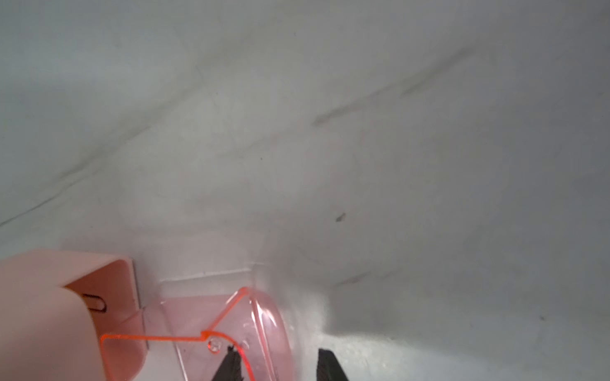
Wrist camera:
3D dist the spot at pixel 400,262 to the spot at pixel 321,190 (millimeters): 35
3D distance between the spot at pixel 156,377 and the spot at pixel 456,288 (millimeters): 139
camera depth of the spot at pixel 397,350 (millimeters): 102
depth reading for the spot at pixel 156,377 (millimeters): 127
the spot at pixel 400,262 observed depth (millimeters): 96
the spot at pixel 419,116 camera distance (millimeters): 88
3D dist the spot at pixel 305,27 to the spot at pixel 419,116 (millimeters): 43
